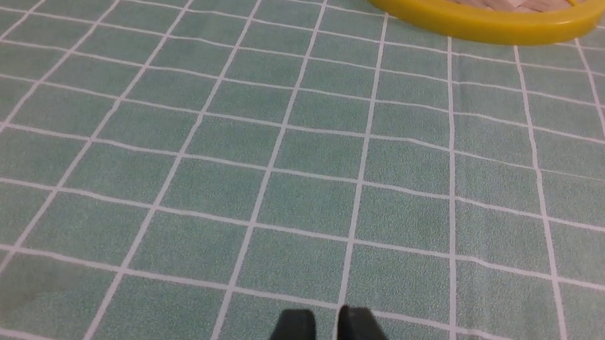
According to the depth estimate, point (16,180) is 30.1 cm from the camera.
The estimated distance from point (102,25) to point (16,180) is 15.2 cm.
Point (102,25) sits 41.3 cm from the camera.
